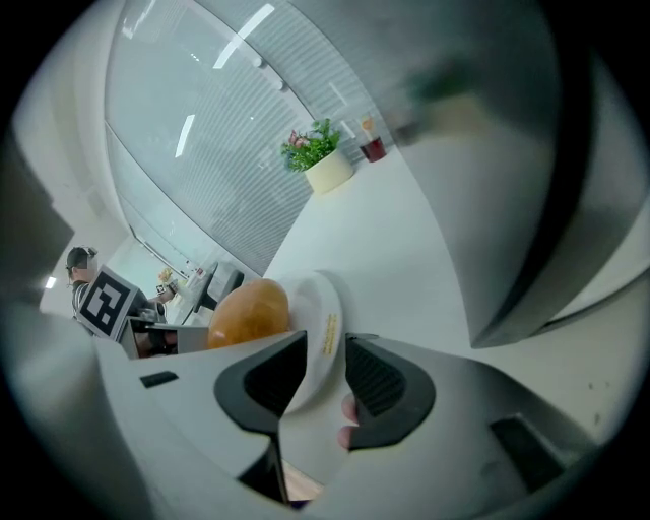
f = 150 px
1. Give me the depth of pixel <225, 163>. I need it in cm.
Estimated at 53.9 cm.
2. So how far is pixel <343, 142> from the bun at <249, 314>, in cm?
About 46.0 cm.
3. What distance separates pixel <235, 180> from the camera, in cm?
About 60.5 cm.
